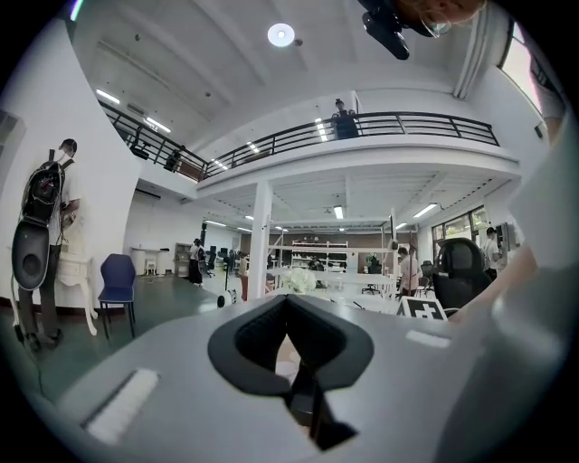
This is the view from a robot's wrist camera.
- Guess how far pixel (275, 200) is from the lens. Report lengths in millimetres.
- 4231 mm.
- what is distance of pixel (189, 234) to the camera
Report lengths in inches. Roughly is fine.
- 189 in.
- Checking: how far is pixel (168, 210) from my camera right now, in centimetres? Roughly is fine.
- 397 cm.
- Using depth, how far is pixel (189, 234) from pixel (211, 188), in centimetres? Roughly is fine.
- 271 cm.
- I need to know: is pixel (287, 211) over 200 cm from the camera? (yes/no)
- Yes.
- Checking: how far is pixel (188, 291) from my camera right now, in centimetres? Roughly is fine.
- 279 cm.
